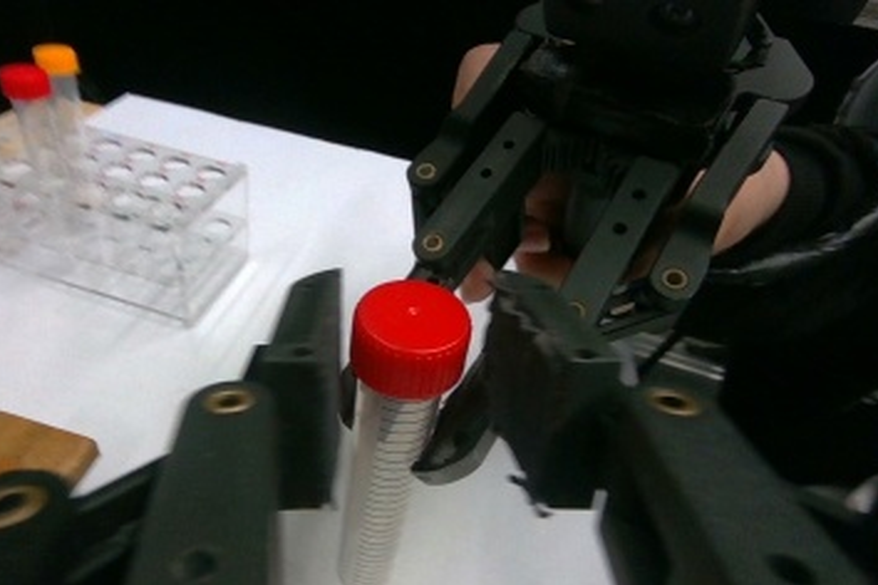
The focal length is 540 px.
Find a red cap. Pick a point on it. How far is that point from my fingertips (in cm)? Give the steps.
Where the fingertips would meet: at (413, 333), depth ≈ 11.4 cm
Red cap: at (412, 328), depth ≈ 9.3 cm
Ahead = object depth - fingertip depth = 9.3 - 11.4 = -2.1 cm
Right of the fingertips ≈ -0.2 cm
Down from the fingertips ≈ -0.2 cm
Distance = √(ahead² + right² + down²) = √((-2.1)² + (-0.2)² + (-0.2)²) = 2.1 cm
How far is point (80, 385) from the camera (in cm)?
28.1
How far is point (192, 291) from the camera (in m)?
0.32
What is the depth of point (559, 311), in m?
0.09
